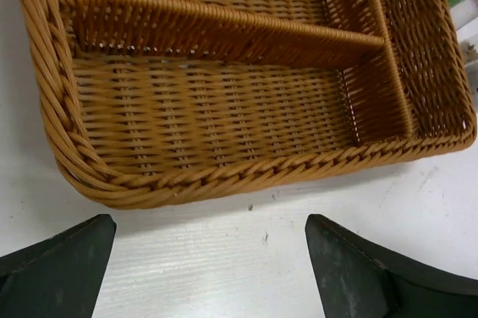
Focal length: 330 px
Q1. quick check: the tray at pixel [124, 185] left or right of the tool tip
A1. left

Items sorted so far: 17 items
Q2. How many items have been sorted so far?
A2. So far, 17 items have been sorted.

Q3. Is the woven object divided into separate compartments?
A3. Yes, it is divided into compartments.

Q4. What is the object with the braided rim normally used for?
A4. It is normally used for holding and sorting small items.

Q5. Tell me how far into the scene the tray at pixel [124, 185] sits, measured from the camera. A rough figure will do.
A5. 15 cm

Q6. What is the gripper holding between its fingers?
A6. Nothing

